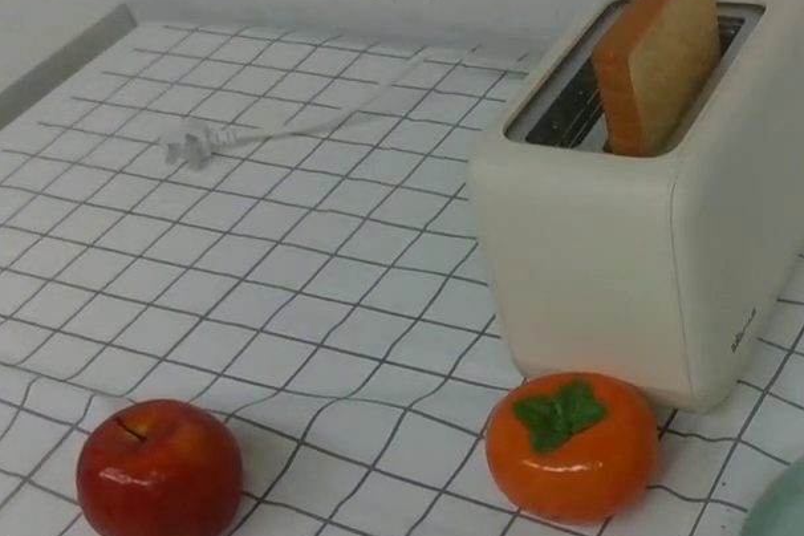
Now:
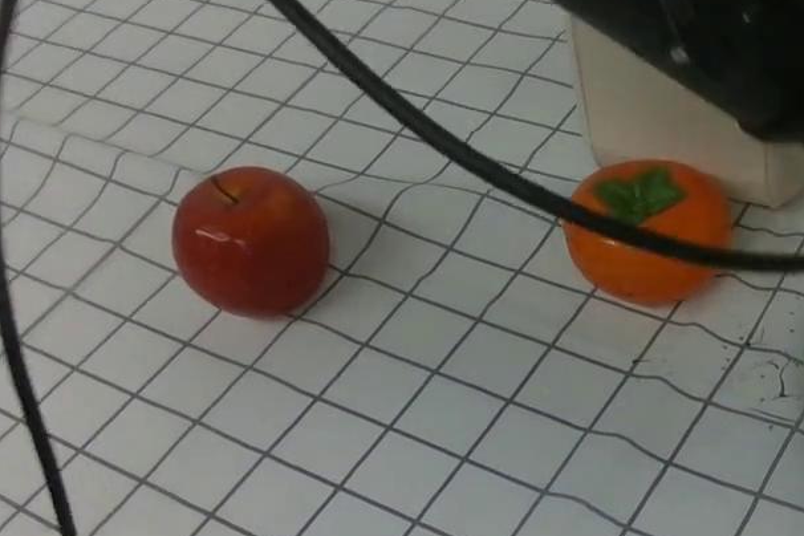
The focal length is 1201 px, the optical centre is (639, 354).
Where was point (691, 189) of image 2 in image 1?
[614, 403]
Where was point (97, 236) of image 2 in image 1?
[6, 471]
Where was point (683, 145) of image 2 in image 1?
[603, 358]
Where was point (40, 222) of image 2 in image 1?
out of view
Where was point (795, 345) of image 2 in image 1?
out of view
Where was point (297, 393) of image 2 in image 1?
out of view
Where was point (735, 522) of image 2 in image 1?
out of view
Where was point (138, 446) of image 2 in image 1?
out of view
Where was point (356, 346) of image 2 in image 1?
out of view
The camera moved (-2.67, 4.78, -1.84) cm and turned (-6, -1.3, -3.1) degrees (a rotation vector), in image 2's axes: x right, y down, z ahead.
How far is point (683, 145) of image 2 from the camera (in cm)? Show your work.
In image 1: (603, 358)
Lens distortion: small
Corrected for the turn = (603, 358) rotated by (6, 1.3, 3.1) degrees = (633, 231)
Disparity in y = 231 - 145 = 86 px
Pixels from centre = 231 - 354 = -123 px
Depth = (focal length * move down - pixels from centre * move ahead) / disparity = (1201 * 4.78 - (-123) * (-1.84)) / 86 = (5740.78 - 226.32) / 86 = 5514.46 / 86 = 64.1 cm
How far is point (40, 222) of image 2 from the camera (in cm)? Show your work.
In image 1: out of view, so can't triangulate
Depth by eye ≈ 79.6 cm
